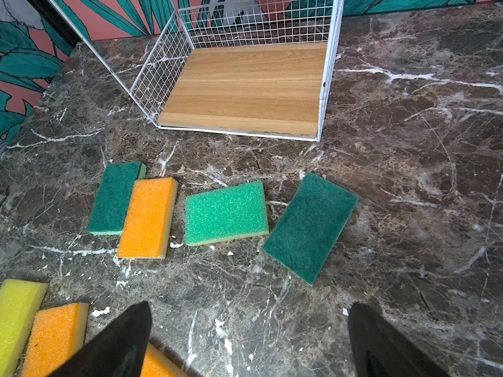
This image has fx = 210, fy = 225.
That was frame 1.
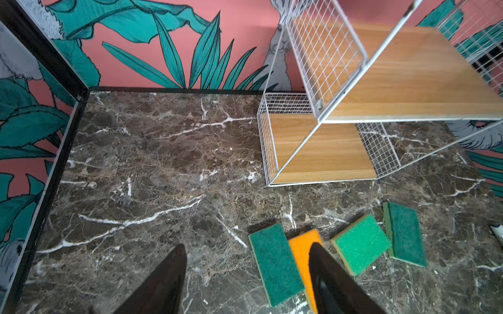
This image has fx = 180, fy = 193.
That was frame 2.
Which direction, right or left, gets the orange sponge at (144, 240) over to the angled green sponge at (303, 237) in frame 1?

Right

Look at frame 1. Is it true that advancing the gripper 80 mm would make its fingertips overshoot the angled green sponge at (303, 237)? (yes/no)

No

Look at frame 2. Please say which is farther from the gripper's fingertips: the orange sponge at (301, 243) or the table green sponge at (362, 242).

The table green sponge

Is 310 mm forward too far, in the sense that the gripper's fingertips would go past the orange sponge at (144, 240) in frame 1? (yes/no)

Yes

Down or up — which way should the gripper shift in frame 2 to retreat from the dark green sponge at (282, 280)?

Up

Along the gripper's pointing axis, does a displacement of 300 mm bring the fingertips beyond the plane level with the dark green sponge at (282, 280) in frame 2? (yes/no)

Yes

